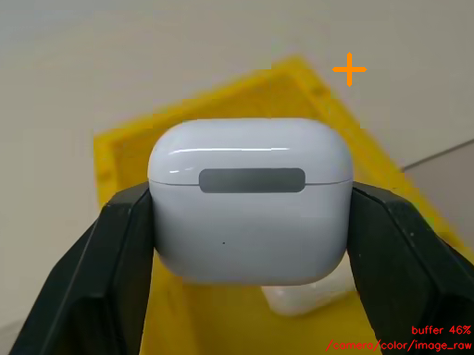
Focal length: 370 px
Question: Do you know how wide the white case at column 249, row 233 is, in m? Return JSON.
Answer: {"answer_m": 0.046}

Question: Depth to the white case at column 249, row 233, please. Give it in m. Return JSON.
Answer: {"answer_m": 0.085}

